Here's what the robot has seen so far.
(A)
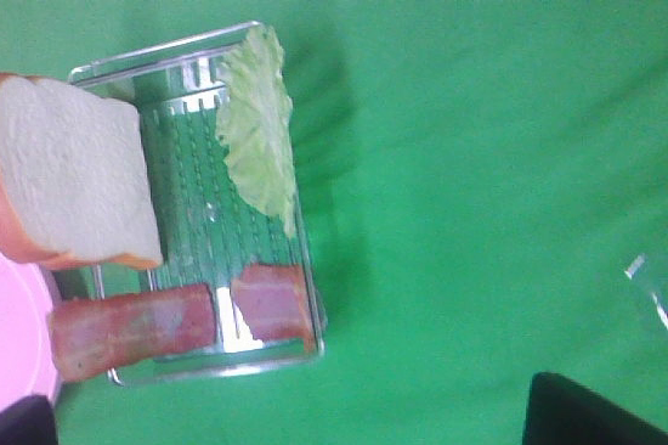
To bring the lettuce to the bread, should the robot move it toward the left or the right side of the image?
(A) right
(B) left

(B) left

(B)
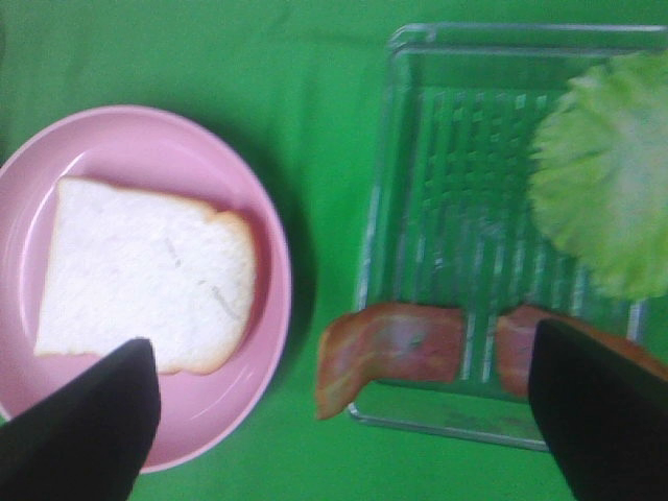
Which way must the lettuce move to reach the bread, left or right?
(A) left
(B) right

(A) left

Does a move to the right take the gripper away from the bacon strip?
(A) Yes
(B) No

(B) No

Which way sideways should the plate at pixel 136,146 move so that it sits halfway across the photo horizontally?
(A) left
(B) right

(B) right

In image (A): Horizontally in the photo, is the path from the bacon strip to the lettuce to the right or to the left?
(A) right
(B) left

(A) right

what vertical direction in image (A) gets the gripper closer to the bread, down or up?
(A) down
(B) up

(B) up

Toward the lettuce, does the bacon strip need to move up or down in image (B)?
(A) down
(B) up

(B) up

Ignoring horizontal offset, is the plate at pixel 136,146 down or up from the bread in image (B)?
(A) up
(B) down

(A) up

